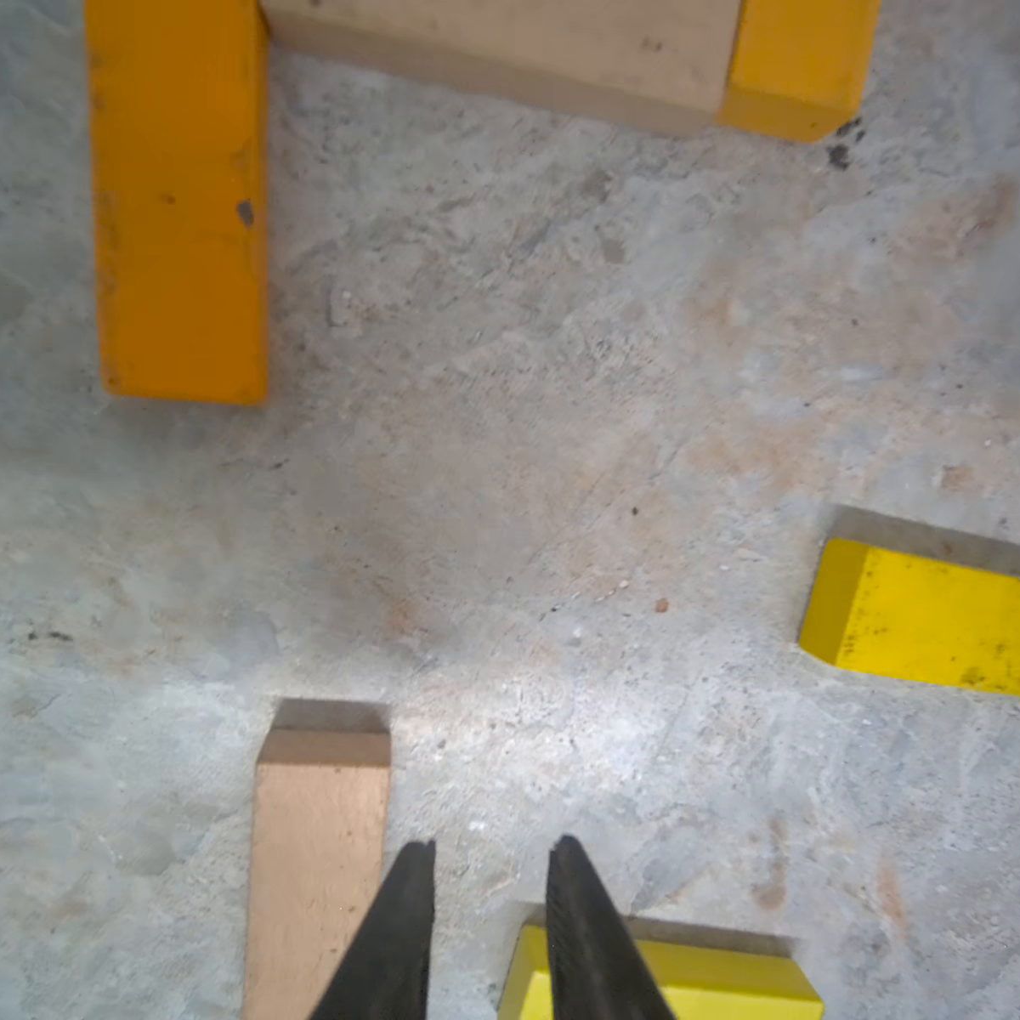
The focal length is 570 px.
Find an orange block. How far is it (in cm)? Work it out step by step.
Position in the image: (178, 58)
Endpoints: (95, 202), (266, 201)
Apparent span = √((266 − 95)² + (202 − 201)²) = 171 px
Physical span ≈ 2.9 cm
Distance from the camera = focal length × physical span / apparent span = 570 × 2.9 / 171 = 9.7 cm
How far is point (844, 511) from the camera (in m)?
0.15
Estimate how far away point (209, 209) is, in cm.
10.5
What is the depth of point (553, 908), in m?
0.09
